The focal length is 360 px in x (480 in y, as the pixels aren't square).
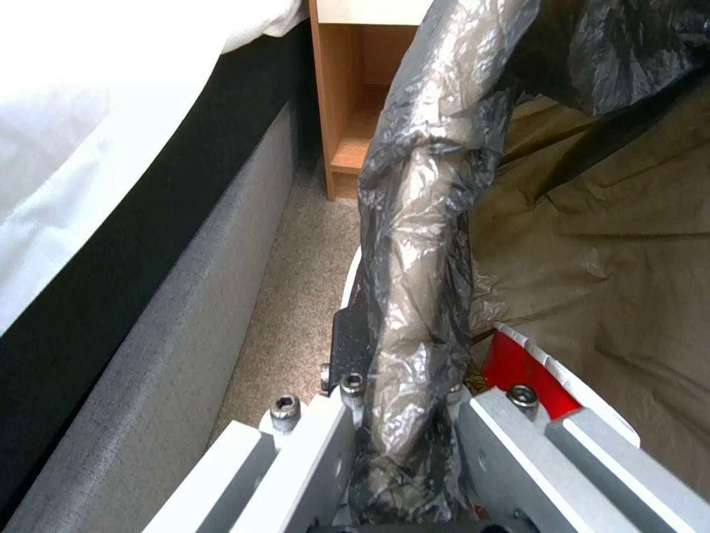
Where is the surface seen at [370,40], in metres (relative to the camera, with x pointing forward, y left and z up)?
(0.827, -0.038, 0.398)

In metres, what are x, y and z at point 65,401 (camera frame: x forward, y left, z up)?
(0.300, 0.244, -0.083)

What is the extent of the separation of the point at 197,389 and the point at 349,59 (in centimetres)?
55.6

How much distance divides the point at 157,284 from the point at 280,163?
1.053 feet

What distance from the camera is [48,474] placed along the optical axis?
0.897ft

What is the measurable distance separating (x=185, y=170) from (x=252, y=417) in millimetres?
255

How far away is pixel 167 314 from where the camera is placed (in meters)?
0.380

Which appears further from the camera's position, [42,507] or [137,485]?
[137,485]

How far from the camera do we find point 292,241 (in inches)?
25.68

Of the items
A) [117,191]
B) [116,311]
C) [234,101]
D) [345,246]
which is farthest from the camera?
[345,246]

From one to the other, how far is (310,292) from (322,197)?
190 millimetres

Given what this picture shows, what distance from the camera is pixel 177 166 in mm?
392

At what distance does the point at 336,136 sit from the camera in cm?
70.1

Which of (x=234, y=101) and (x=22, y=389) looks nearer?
(x=22, y=389)

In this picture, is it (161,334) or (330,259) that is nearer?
(161,334)

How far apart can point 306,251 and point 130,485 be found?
0.372m

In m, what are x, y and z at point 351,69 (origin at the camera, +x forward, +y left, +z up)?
(0.751, 0.006, 0.316)

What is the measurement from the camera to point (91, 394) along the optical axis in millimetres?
315

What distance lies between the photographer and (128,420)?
0.334m

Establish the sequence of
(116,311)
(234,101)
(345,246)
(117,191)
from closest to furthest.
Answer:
(117,191) < (116,311) < (234,101) < (345,246)

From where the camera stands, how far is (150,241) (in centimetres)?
36.9

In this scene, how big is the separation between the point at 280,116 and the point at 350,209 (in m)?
0.184

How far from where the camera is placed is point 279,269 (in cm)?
61.7
